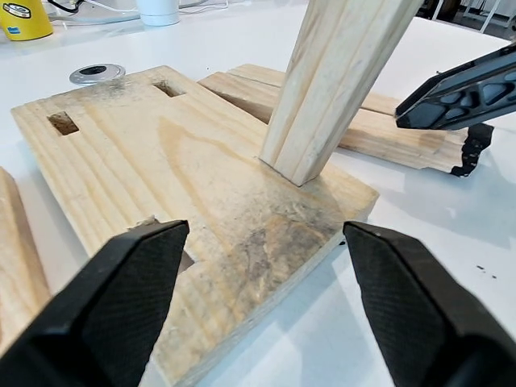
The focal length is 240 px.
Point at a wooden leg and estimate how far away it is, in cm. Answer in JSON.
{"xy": [348, 38], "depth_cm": 9.8}
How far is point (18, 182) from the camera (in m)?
0.17
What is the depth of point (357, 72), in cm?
10.1
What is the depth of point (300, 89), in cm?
11.8
